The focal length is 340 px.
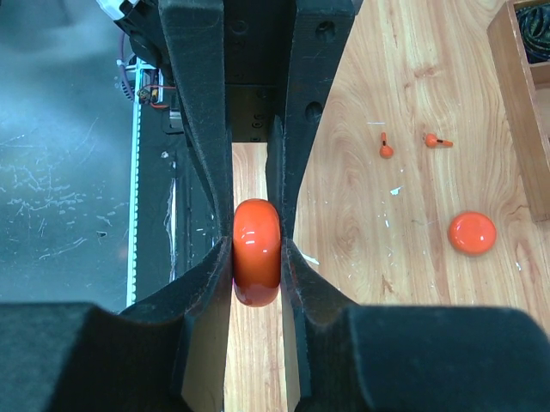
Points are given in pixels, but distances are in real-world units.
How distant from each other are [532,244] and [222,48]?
425 mm

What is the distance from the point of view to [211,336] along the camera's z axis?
3.60 inches

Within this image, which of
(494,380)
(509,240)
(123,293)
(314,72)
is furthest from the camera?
(123,293)

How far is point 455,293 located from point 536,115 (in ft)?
0.709

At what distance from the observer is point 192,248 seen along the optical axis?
0.440 m

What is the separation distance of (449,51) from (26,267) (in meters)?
0.653

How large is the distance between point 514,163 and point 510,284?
0.145m

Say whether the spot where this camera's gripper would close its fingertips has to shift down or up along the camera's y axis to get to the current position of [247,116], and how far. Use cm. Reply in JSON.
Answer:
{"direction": "up", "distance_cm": 6.6}

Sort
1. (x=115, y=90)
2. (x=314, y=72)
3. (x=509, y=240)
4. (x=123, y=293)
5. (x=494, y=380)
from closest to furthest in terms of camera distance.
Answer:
(x=494, y=380) < (x=314, y=72) < (x=509, y=240) < (x=123, y=293) < (x=115, y=90)

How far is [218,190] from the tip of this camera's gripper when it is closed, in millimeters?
31

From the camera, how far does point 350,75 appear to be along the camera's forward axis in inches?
17.84

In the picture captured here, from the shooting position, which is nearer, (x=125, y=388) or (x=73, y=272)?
(x=125, y=388)

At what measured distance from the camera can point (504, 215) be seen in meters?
0.392

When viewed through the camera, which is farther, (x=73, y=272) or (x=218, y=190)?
(x=73, y=272)

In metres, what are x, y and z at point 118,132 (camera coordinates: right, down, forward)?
(-0.226, -0.104, 0.487)

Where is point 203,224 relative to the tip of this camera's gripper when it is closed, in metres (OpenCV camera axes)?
(-0.085, 0.008, 0.295)

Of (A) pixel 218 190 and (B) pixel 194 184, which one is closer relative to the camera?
(A) pixel 218 190

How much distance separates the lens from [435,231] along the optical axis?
0.400 m

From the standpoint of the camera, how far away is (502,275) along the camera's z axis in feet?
1.248

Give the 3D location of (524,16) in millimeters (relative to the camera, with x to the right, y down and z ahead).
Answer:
(292, -217, 385)

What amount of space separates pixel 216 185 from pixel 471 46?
452mm

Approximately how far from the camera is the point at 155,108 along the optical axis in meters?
0.483

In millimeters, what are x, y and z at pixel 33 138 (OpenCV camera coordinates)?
(-364, -100, 505)

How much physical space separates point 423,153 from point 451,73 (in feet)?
0.382

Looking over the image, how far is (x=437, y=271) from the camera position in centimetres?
39.1

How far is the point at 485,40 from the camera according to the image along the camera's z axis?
434mm

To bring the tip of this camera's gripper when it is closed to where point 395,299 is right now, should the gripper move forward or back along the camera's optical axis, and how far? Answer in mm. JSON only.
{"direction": "forward", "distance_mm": 243}
